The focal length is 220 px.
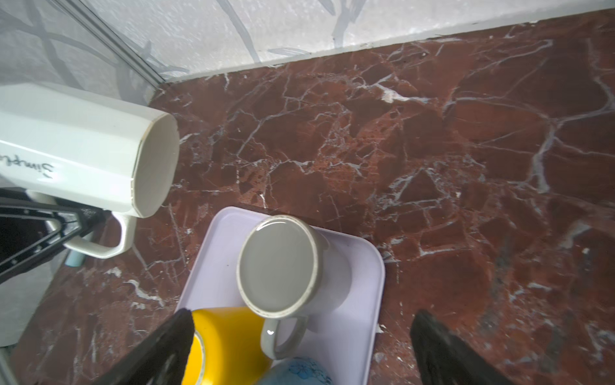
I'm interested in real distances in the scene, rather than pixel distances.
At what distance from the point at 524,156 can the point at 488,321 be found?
0.544 ft

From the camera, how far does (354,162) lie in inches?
12.46

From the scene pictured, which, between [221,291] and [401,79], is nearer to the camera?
[221,291]

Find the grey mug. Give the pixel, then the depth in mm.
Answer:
[278, 267], 177 mm

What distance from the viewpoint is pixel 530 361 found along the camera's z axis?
190 millimetres

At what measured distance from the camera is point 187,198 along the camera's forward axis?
417 millimetres

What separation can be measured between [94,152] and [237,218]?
0.717 ft

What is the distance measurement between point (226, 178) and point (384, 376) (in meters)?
0.35

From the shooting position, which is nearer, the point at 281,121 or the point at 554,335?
the point at 554,335

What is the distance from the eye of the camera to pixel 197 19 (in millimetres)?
473

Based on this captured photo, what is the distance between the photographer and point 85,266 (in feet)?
1.50

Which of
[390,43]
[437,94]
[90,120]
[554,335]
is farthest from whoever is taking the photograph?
[390,43]

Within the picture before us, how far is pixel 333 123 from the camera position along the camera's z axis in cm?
35.6

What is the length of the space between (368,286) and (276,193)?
0.592 feet

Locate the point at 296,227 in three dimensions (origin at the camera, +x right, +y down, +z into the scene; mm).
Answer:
(-10, 27, 181)

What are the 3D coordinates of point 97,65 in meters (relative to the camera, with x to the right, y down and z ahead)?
(-0.561, -0.319, 0.565)

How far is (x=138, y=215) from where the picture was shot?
17.3 cm

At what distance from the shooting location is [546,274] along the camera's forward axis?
0.677ft
